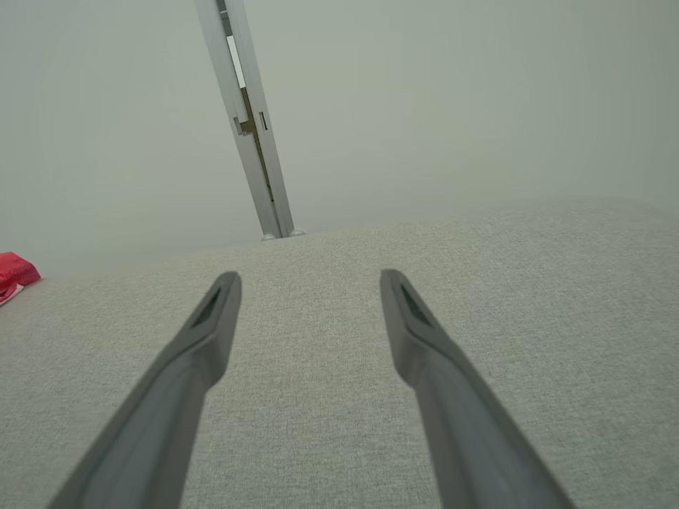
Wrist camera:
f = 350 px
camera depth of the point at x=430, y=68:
65.1 centimetres.
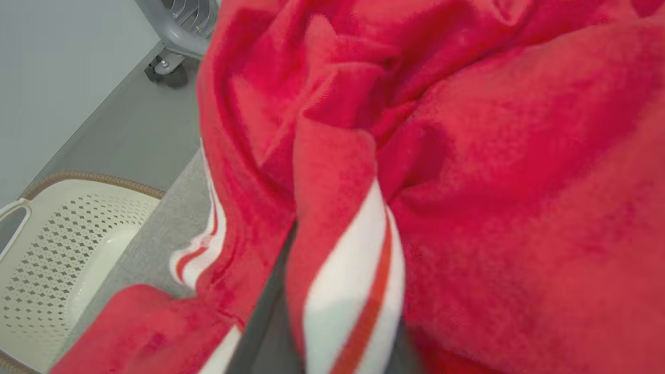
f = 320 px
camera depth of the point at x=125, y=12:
55.9 centimetres.
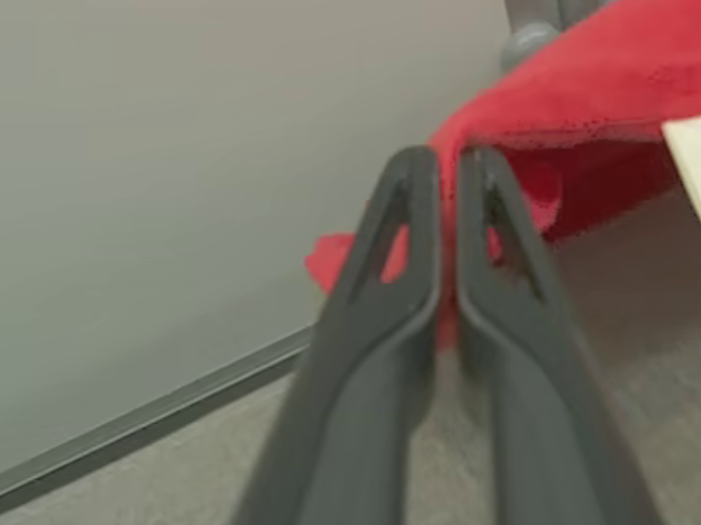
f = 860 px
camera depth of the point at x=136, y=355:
54.0 centimetres.
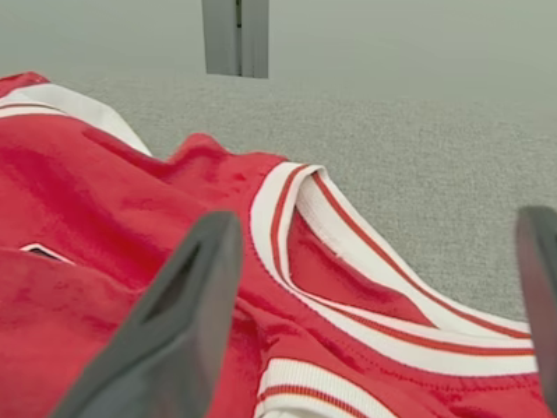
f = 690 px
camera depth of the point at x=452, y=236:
32.8 centimetres.
